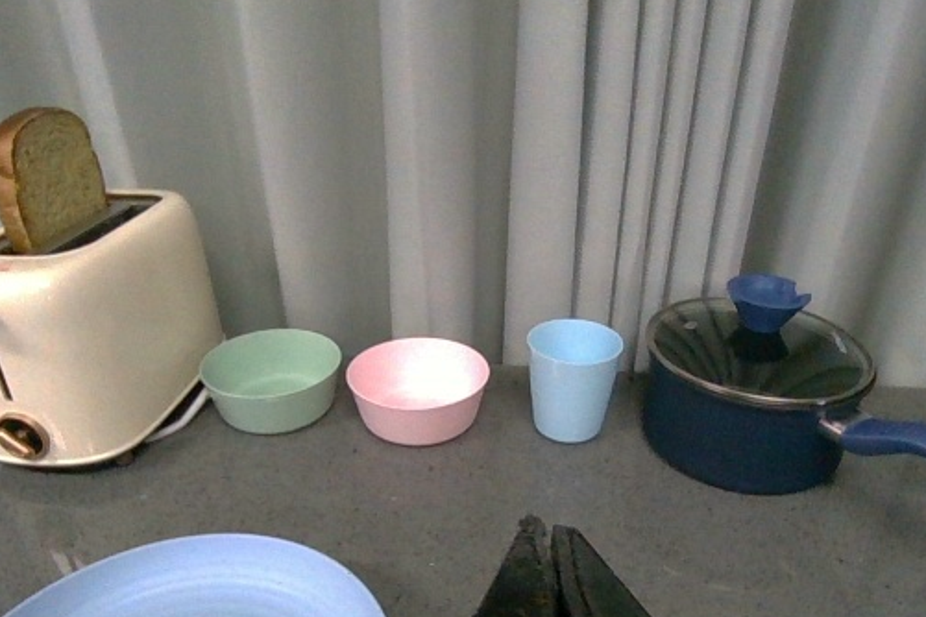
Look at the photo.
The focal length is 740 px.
To reach the pot at column 756, row 388, the pink bowl at column 416, row 388 would have to move horizontally in the image, toward the right.
Carrying the green bowl at column 268, row 379 to the pot at column 756, row 388 means a horizontal move to the right in the frame.
